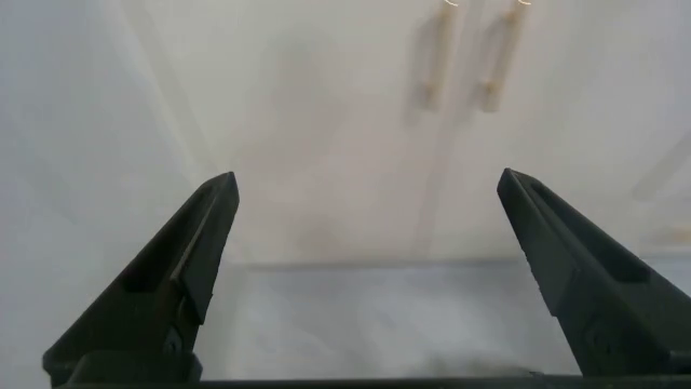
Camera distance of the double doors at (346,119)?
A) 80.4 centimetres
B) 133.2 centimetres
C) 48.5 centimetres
C
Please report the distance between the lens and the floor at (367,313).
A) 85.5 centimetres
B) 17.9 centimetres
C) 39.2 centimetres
A
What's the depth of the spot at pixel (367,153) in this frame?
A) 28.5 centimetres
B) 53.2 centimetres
B
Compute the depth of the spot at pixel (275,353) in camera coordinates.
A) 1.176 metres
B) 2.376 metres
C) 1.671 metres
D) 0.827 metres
D
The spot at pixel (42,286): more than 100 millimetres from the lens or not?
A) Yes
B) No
A
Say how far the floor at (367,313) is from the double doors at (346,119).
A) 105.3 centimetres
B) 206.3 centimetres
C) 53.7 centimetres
C
